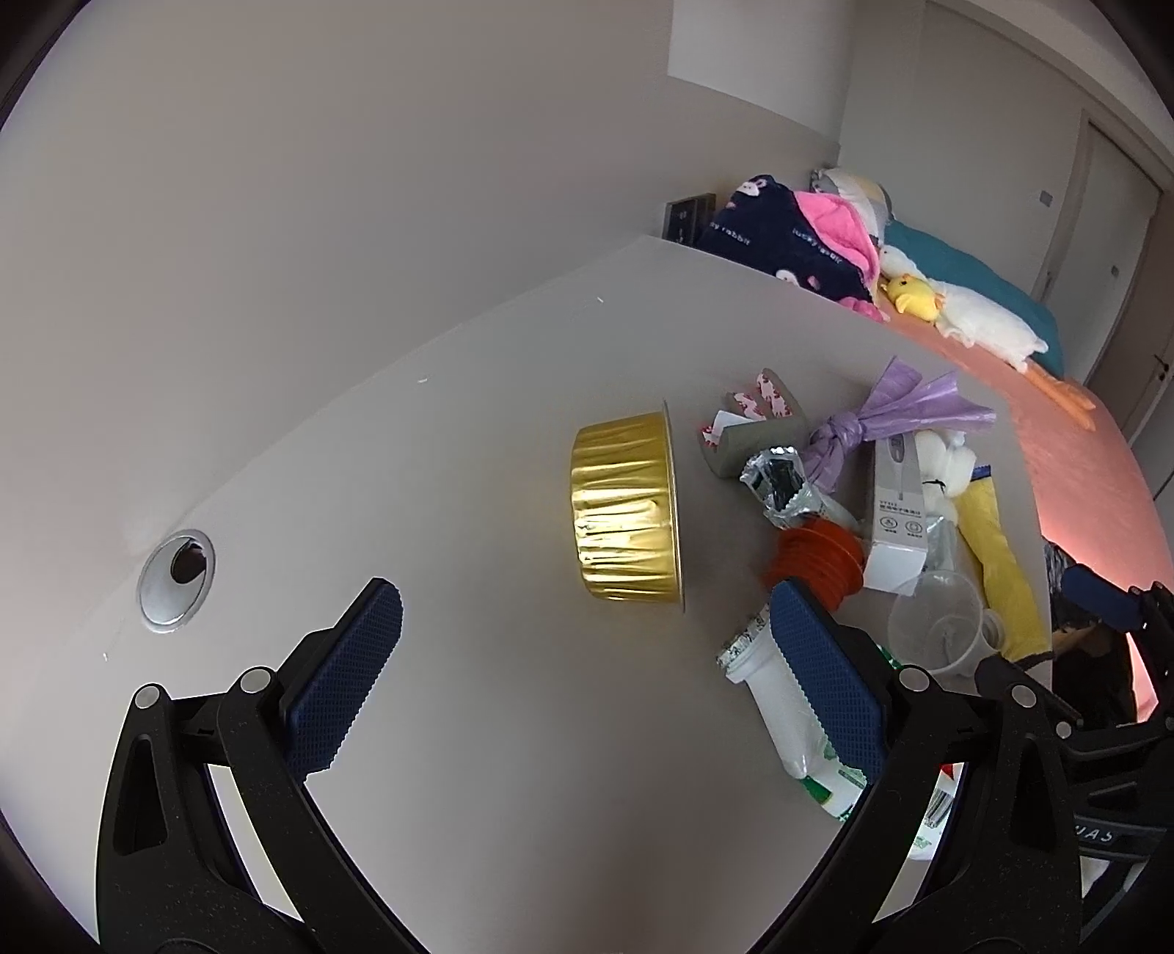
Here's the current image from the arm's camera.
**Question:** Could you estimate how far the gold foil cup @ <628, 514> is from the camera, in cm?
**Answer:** 13.7 centimetres

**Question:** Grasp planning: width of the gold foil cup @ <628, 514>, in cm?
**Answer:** 3.3 centimetres

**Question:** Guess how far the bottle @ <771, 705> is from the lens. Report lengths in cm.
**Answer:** 12.5 centimetres

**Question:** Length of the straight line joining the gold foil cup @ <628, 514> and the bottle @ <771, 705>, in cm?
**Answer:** 8.0 centimetres

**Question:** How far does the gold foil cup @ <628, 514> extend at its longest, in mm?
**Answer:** 63 millimetres

